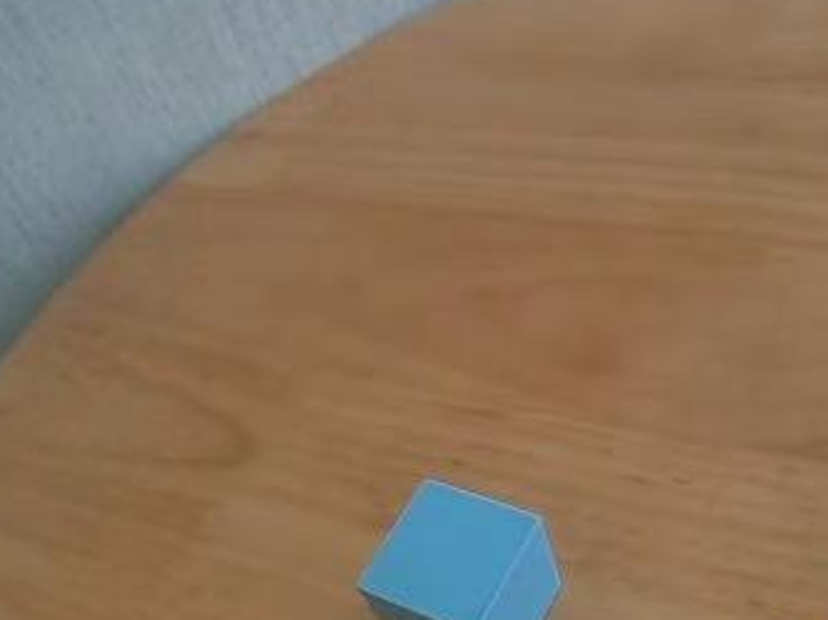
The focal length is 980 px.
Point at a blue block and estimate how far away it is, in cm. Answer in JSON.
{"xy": [464, 581], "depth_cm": 20.5}
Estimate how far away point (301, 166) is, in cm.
36.7
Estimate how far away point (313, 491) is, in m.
0.27
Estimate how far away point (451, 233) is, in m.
0.33
